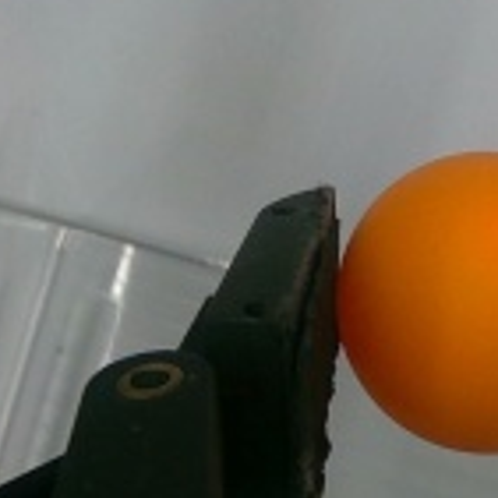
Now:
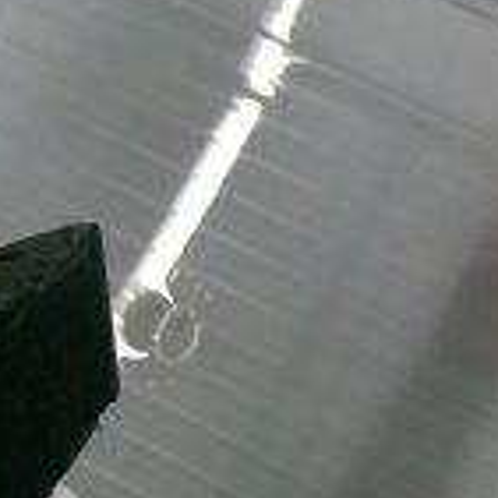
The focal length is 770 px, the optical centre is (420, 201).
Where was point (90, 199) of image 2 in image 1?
hidden
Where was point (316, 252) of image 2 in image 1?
[394, 425]
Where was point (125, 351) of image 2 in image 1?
out of view
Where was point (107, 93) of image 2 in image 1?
hidden
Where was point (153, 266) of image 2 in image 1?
hidden
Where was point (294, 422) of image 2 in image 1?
out of view
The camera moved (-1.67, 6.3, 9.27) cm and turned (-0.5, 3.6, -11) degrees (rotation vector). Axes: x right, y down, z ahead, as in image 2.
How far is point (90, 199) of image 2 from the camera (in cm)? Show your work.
Match in image 1: hidden, so can't triangulate
Estimated depth ~ 19.6 cm
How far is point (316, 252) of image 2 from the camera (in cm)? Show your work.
Match in image 1: (394, 425)
Lens distortion: small
Corrected for the turn = (394, 425) rotated by (0.5, -3.6, 11) degrees = (304, 405)
Parallax in y = 405 - 252 = 153 px
Pixels from centre = 405 - 201 = 204 px
Depth = (focal length * move down - pixels from centre * move ahead) / parallax = (770 * 6.3 - 204 * 9.27) / 153 = (4851 - 1891.08) / 153 = 2959.92 / 153 = 19.3 cm
